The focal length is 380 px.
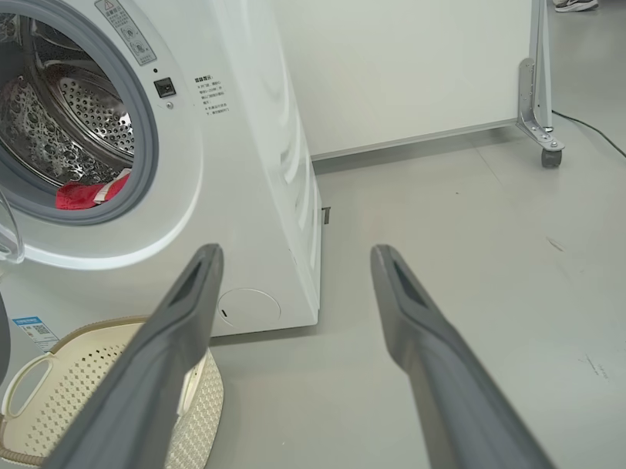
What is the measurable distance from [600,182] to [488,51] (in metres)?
0.364

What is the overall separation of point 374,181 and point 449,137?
11.15 inches

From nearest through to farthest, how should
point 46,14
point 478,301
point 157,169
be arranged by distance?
point 46,14 < point 157,169 < point 478,301

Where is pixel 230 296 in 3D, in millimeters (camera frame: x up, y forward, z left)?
(-93, 572, 124)

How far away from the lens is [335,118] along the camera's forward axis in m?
0.975

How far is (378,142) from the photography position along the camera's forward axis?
1021 mm

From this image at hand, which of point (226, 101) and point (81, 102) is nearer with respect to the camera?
point (226, 101)

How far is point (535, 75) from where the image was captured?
2.961 ft

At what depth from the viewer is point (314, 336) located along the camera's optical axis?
2.057ft

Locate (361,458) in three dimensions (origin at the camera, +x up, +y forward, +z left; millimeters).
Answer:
(-266, 465, -57)

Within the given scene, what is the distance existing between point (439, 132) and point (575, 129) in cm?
34.7

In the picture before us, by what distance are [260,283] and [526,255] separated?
0.469 metres

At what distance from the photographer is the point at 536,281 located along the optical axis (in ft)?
2.107

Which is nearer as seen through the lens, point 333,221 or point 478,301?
point 478,301

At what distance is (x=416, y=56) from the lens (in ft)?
2.872

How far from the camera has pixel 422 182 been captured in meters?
0.949

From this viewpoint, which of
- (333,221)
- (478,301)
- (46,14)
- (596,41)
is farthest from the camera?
(596,41)

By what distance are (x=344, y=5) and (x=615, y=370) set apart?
79.6 centimetres

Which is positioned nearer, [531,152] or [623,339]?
[623,339]

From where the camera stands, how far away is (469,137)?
1.088 meters

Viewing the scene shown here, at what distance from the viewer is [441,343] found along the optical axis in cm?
7.5

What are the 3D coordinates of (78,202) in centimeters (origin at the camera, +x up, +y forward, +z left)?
(4.6, 51.8, 33.7)

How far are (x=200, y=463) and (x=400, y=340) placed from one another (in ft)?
1.575
